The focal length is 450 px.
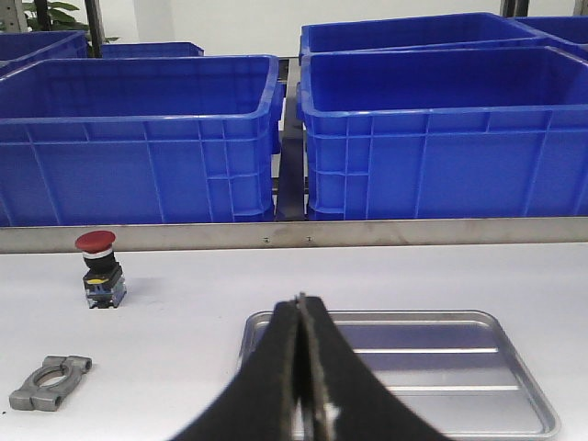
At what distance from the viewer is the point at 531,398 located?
1.128ft

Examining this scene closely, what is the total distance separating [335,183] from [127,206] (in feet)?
0.885

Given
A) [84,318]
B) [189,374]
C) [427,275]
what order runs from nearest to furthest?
[189,374], [84,318], [427,275]

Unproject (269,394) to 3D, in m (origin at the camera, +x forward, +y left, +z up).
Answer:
(0.073, 0.003, -0.030)

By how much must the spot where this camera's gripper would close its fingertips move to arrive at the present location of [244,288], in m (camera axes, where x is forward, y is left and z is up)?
(0.386, 0.054, -0.056)

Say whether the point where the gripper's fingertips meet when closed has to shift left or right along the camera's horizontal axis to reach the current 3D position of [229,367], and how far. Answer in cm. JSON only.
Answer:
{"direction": "left", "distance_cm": 5.6}

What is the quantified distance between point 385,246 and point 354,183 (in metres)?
0.095

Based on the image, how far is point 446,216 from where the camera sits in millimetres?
582

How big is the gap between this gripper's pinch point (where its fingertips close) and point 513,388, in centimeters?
31.2

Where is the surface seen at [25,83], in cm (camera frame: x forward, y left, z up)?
(74.2, 43.2, 20.6)

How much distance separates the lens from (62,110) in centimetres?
82.0

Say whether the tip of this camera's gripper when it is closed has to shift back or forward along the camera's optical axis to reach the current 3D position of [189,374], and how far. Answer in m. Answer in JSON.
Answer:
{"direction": "forward", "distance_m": 0.269}

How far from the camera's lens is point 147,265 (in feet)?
1.836

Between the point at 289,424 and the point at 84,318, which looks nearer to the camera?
the point at 289,424

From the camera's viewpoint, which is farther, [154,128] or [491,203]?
[491,203]

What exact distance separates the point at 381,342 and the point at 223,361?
142 mm

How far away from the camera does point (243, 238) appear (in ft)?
1.938

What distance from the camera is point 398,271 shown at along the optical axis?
0.525 meters

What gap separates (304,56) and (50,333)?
551 mm

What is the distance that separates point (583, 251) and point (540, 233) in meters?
0.050

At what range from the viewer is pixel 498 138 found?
20.64 inches

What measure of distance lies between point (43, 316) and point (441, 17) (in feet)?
3.180

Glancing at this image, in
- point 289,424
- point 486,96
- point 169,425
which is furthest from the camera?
point 486,96

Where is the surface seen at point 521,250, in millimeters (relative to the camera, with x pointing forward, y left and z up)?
(560, -283, -49)

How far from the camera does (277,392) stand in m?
0.073

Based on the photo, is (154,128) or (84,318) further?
(154,128)

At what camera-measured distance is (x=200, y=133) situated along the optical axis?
528 millimetres
